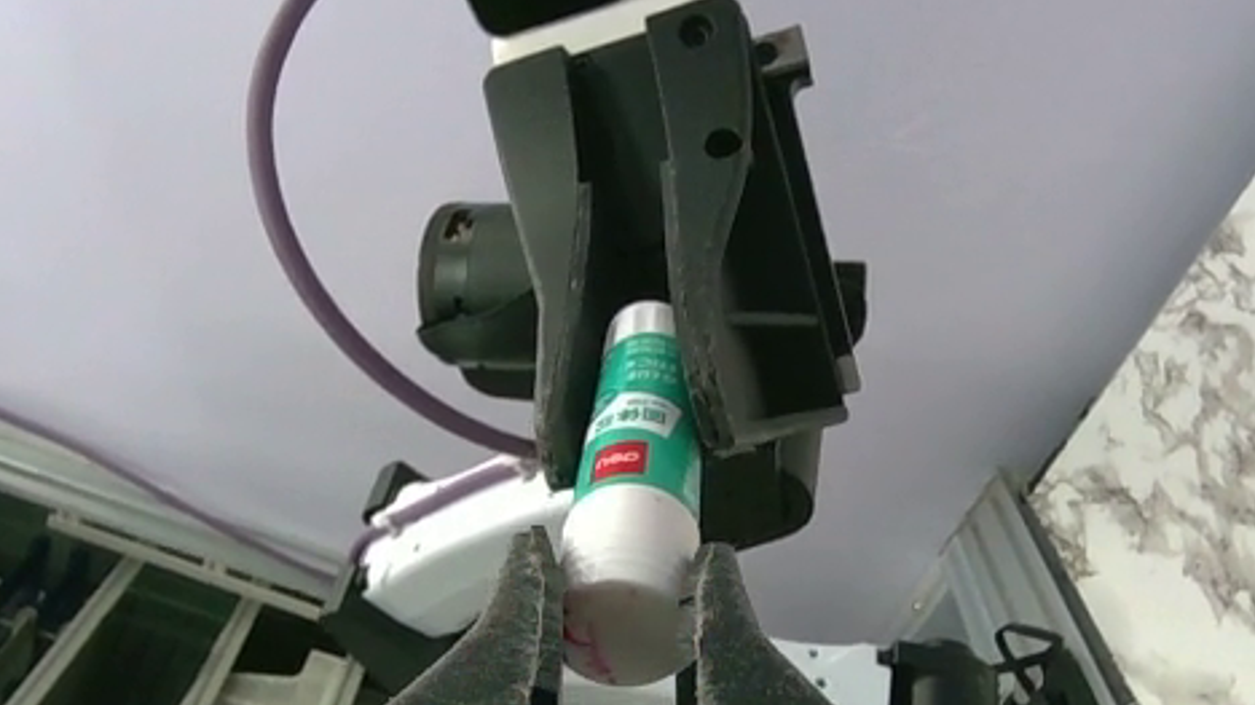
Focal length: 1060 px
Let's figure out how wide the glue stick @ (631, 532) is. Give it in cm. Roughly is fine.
2 cm.
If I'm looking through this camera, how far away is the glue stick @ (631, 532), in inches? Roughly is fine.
5 in.
